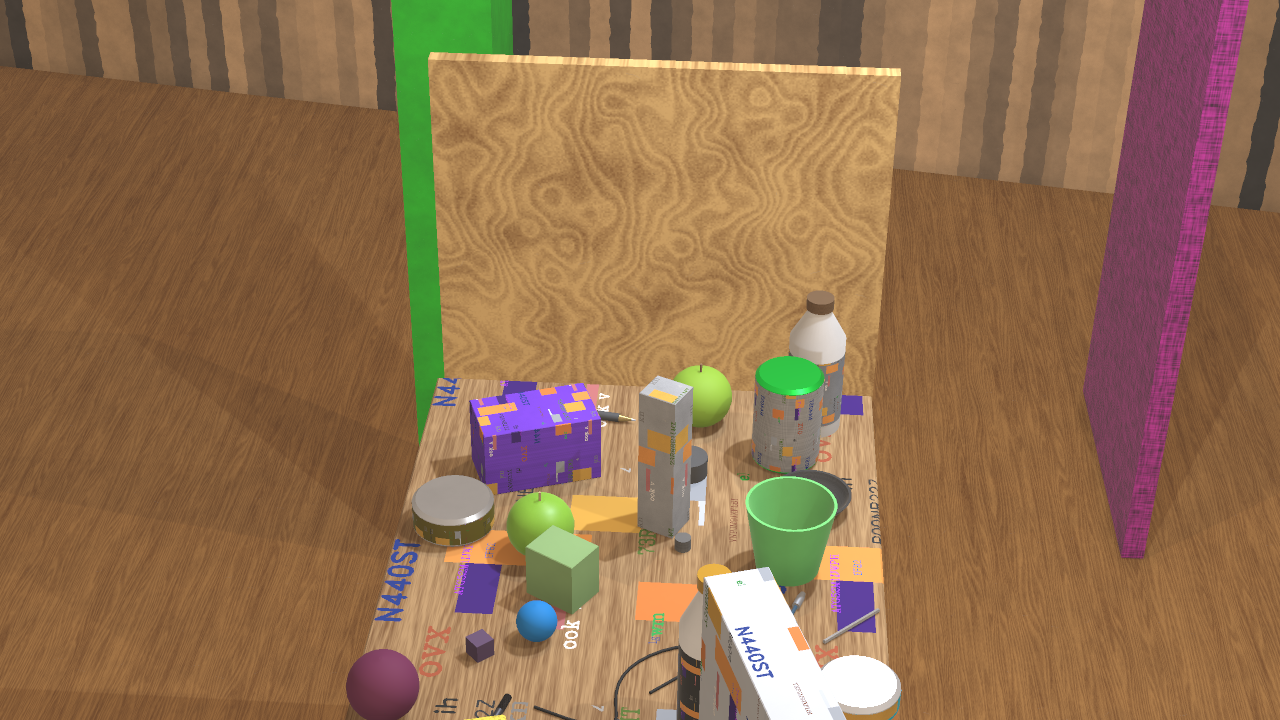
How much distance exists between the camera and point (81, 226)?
443.2 centimetres

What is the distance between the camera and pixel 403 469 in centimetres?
366.3

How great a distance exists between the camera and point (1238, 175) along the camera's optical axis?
451.8 centimetres

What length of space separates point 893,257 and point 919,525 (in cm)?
97.1

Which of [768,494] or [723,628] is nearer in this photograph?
[723,628]

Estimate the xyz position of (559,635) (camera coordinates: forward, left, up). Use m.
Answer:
(1.906, 0.078, -0.267)

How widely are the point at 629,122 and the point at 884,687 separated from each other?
0.79 metres

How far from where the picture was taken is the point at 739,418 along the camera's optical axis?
87.48 inches

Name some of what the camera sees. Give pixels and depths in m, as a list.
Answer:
- box (664, 456): 1.985 m

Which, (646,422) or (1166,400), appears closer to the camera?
(646,422)

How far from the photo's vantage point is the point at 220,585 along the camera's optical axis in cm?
337.4

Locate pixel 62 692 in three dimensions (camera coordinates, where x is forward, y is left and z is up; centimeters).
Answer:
(314.5, 92.5, -53.2)

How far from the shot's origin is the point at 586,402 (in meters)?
2.11

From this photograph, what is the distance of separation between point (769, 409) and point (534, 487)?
0.27 metres

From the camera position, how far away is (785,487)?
199.6 centimetres

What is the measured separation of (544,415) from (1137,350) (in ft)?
5.32

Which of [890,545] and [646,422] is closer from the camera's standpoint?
[646,422]

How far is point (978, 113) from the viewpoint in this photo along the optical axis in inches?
180.55
